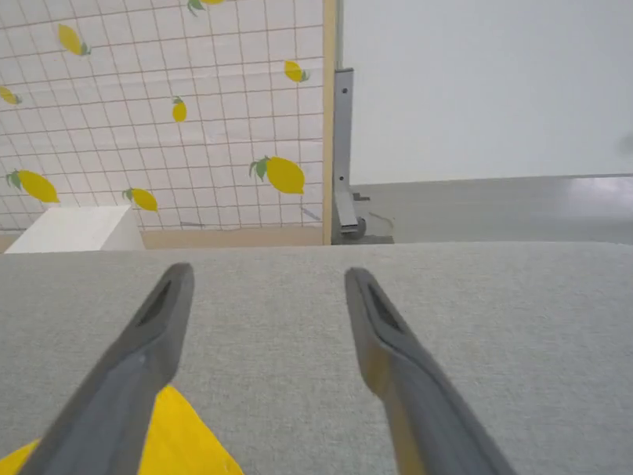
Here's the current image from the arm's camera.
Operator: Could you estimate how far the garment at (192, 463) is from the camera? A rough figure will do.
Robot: 0.19 m.
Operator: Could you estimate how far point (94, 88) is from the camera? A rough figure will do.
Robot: 0.72 m.
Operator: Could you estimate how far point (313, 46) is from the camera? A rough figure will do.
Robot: 0.70 m.
